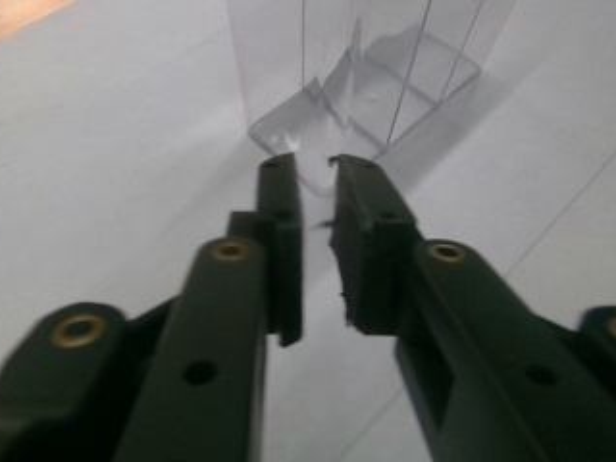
In this picture, how far from the camera is the surface at <199, 156>? Give it in m. Format: JSON Answer: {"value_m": 0.204}
Tell me how far into the scene the surface at <478, 83> sits, measured from the camera. Give it in m. Format: JSON Answer: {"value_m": 0.231}
Which has more distance from the camera: the surface at <570, 260> or the surface at <395, 426>? Format: JSON Answer: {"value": "surface at <570, 260>"}
Give me the range from the camera to the surface at <570, 403>. Give it in m. Format: JSON Answer: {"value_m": 0.053}
How far is the surface at <461, 97> from the surface at <395, 426>? Give it in m. Format: JSON Answer: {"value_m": 0.168}
does the surface at <116, 360> sit closer to the lens than the surface at <461, 97> does
Format: JSON Answer: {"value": true}
How far apart, point to point, are the surface at <570, 403> and the surface at <570, 260>? Give it in m. Format: JSON Answer: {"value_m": 0.150}
Kindly provide the distance between the surface at <116, 360> and the surface at <478, 83>. Give it in m. Format: JSON Answer: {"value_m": 0.231}
